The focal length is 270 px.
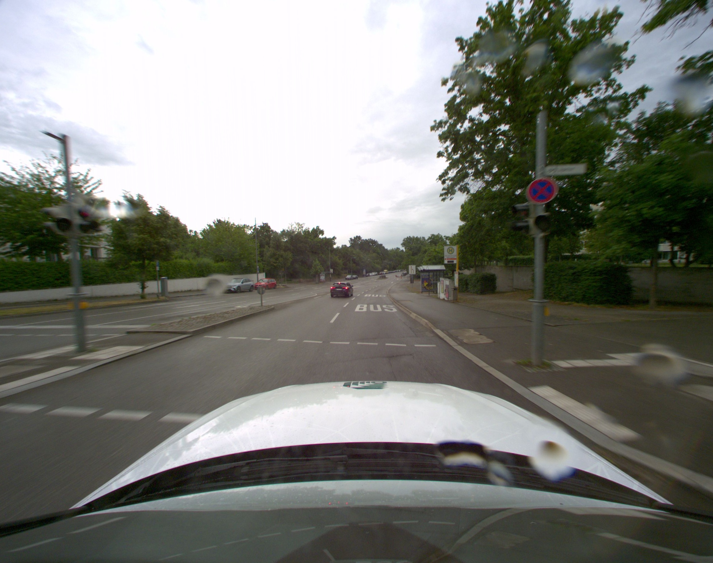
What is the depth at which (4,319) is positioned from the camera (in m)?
11.3

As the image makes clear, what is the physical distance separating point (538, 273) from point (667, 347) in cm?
1032

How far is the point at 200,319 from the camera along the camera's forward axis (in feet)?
28.9

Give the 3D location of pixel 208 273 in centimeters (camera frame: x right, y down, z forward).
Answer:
(-2011, -83, 3517)

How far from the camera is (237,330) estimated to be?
25.8 ft

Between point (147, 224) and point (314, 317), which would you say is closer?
point (314, 317)

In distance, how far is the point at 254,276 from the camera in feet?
154

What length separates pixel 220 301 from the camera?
1875 cm

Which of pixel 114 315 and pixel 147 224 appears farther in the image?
pixel 147 224

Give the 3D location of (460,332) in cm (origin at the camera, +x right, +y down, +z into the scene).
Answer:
(270, 142, 726)

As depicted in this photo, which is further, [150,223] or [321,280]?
[321,280]

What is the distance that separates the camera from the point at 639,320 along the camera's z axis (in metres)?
7.35

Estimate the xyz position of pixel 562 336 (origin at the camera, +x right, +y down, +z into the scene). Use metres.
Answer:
(4.65, 1.30, 6.17)

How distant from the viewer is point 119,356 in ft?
16.5

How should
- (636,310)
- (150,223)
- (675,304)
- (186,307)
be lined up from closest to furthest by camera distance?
(636,310)
(675,304)
(186,307)
(150,223)

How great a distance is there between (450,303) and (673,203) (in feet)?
29.2

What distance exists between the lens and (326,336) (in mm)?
7176

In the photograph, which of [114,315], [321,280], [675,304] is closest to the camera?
[675,304]

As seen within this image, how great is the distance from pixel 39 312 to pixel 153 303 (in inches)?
228

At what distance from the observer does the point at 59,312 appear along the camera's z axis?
530 inches

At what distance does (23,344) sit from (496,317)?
13.1 meters

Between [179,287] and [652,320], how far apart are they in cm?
3640

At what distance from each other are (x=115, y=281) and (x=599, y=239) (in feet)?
111
